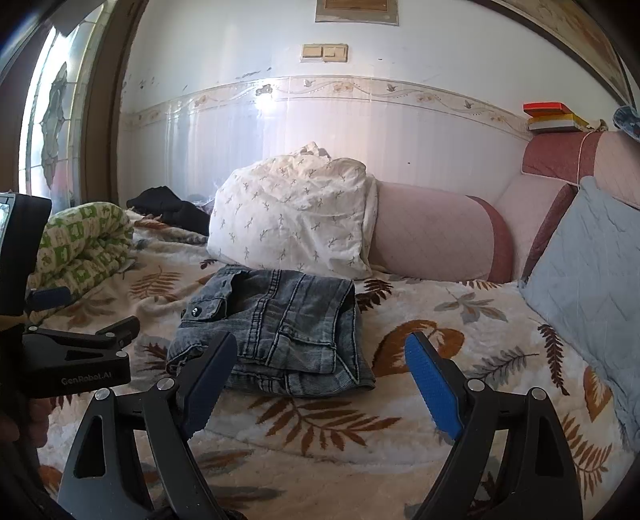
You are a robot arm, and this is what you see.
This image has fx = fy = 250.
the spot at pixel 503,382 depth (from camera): 23.7 cm
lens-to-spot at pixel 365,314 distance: 39.4 cm
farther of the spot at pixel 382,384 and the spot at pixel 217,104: The spot at pixel 217,104
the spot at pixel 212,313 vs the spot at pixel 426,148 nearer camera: The spot at pixel 212,313
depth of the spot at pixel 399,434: 19.4 cm
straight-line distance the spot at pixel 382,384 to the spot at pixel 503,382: 17.8 cm
